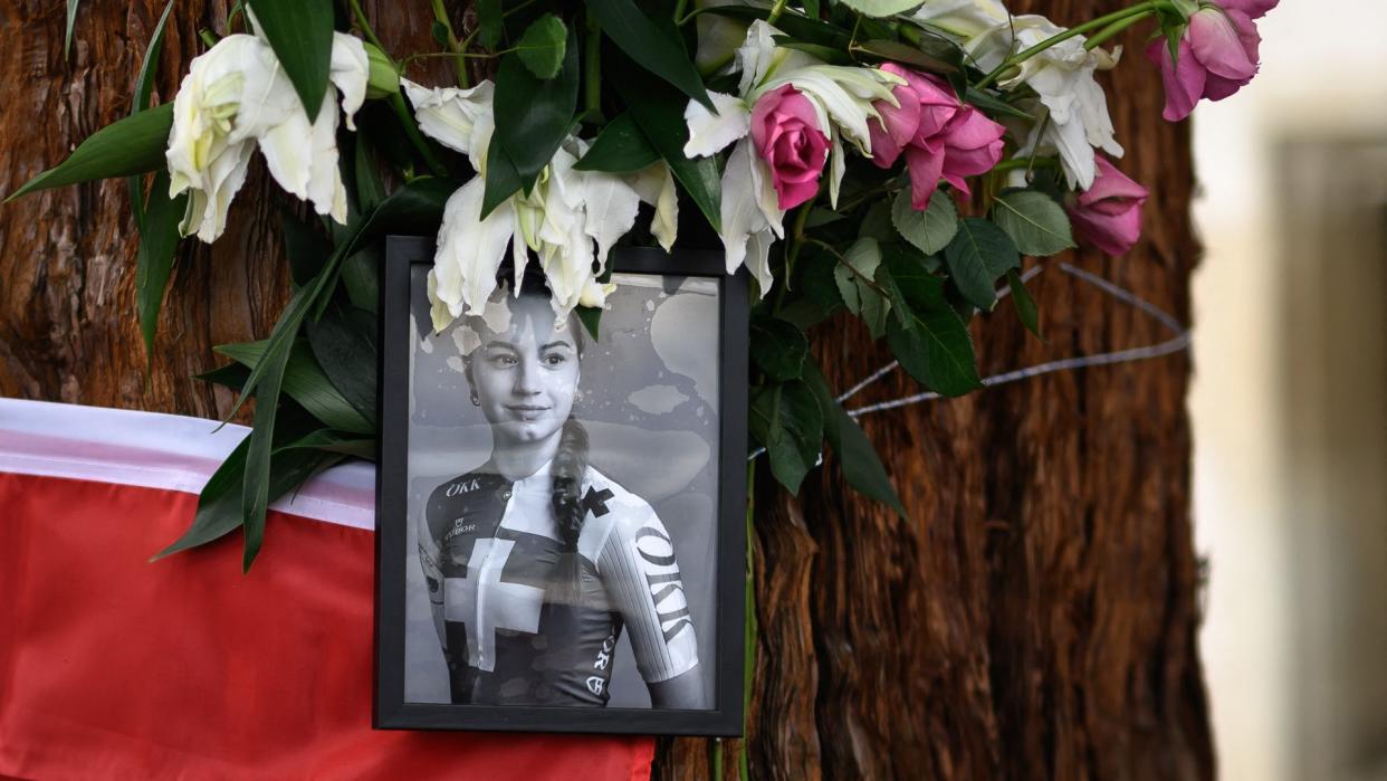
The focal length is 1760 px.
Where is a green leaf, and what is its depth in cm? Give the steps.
Pixel: (372, 226)
Opposite edges: (228, 415), (436, 179)
Size in the image = √((436 - 228)² + (415 - 179)²) = 315 px
True size ≈ 20.0 cm
Distance from the camera = focal length · true size / size in the image = 1760 · 20.0 / 315 = 111.7 cm
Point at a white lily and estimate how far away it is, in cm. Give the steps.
Pixel: (748, 167)
Opposite edges: (728, 272), (820, 62)
Size in the image = √((820 - 728)² + (272 - 62)²) = 229 px
True size ≈ 13.8 cm
Distance from the camera = focal length · true size / size in the image = 1760 · 13.8 / 229 = 106.1 cm
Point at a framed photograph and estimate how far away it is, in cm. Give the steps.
Pixel: (566, 504)
Opposite edges: (549, 729), (617, 250)
Size in the image = √((617 - 549)² + (729 - 250)²) = 484 px
True size ≈ 31.4 cm
Distance from the camera = focal length · true size / size in the image = 1760 · 31.4 / 484 = 114.2 cm
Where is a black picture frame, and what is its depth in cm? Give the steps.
Pixel: (399, 518)
Opposite edges: (556, 731), (614, 248)
Size in the image = √((614 - 556)² + (731 - 248)²) = 486 px
True size ≈ 31.4 cm
Distance from the camera = focal length · true size / size in the image = 1760 · 31.4 / 486 = 113.7 cm
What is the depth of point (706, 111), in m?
1.05
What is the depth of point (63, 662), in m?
1.22
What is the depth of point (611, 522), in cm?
114.0
